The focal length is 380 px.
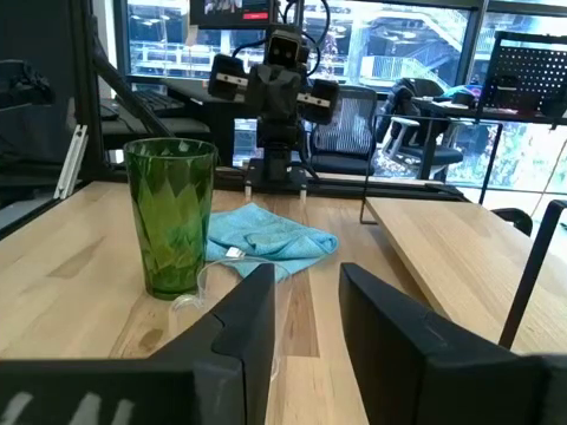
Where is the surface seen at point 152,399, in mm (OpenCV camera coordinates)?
(-12, 17, 35)

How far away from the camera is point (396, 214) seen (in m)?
0.587

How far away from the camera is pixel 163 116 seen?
115.0cm

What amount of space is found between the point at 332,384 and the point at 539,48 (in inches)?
100.06

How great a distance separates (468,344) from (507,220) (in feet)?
2.297

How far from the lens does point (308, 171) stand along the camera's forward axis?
81.5cm

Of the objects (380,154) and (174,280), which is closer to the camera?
(174,280)

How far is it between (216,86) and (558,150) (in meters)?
4.033

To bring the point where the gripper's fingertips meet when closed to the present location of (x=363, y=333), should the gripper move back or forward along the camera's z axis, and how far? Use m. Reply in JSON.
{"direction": "back", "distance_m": 0.024}

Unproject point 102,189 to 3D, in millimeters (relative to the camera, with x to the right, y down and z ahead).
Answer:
(-340, -43, 713)

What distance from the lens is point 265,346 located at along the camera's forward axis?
0.080 metres

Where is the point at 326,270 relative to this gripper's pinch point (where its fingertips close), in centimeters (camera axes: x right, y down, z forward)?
(4.7, 5.6, 38.8)

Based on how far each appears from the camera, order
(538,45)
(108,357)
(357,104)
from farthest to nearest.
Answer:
1. (357,104)
2. (538,45)
3. (108,357)

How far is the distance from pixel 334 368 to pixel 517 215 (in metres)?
0.501

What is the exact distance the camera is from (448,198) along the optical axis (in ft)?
2.552

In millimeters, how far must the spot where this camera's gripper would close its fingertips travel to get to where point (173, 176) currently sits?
270

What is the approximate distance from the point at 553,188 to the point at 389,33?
219.7 centimetres

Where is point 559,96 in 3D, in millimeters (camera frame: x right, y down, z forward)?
(1638, -692, 2294)

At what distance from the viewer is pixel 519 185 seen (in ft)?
12.236

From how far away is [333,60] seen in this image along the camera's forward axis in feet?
12.188

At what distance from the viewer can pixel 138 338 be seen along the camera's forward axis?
0.351 meters

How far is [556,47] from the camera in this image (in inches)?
85.14

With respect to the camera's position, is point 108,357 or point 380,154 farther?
point 380,154

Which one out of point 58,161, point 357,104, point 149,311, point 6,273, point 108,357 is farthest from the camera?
point 357,104

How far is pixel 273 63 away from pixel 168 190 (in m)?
0.326

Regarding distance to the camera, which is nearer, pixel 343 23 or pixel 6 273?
pixel 6 273

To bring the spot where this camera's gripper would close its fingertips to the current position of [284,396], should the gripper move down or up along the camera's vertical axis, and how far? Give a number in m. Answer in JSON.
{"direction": "down", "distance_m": 0.128}
